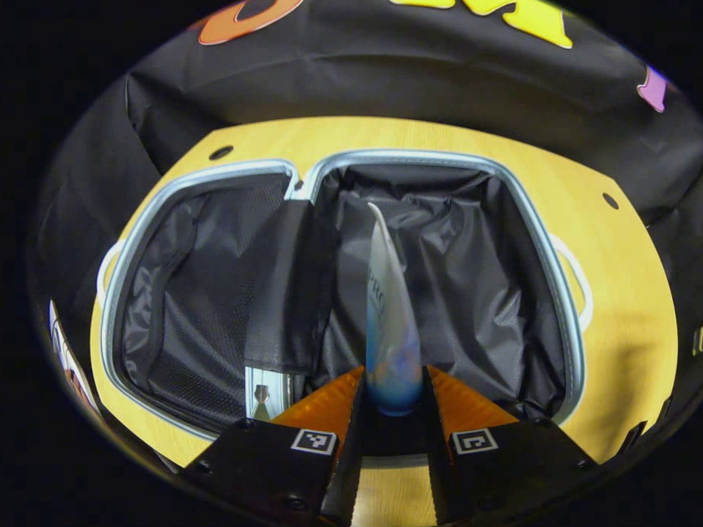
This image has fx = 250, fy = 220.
The 3D distance between the spot at (568, 346) and the spot at (316, 304) comes to 21 centimeters.
The nearer to the camera, of the spot at (323, 342) and the spot at (330, 124), is the spot at (323, 342).
The camera depth at the spot at (568, 346) is 12 centimeters.
Out of the spot at (506, 361) and the spot at (498, 184), closest to the camera is the spot at (506, 361).
The estimated depth of the spot at (316, 304) from the camera is 19 centimeters.
